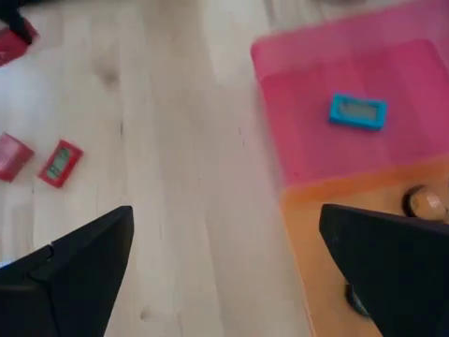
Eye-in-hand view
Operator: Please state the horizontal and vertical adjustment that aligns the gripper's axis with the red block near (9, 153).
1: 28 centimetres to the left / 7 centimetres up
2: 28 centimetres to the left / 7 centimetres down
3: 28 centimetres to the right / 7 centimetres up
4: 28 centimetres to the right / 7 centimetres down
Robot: 2
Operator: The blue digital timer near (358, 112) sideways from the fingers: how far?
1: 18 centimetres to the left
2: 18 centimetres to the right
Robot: 2
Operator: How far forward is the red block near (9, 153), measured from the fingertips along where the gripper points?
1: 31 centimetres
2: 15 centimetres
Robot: 1
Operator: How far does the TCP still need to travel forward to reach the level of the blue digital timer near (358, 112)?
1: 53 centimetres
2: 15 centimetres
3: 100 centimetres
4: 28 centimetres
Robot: 4
